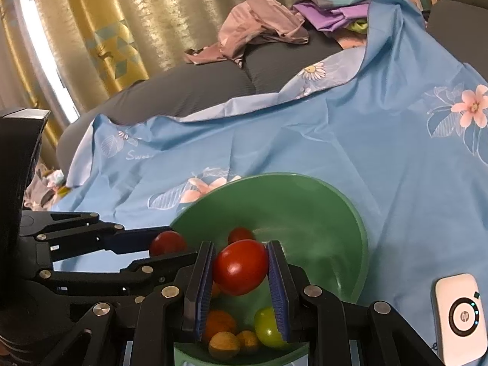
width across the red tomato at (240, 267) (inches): 1
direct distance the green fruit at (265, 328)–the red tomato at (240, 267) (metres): 0.11
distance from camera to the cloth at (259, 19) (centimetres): 50
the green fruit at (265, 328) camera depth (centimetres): 17
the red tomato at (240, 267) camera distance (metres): 0.10
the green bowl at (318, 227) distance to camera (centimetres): 24
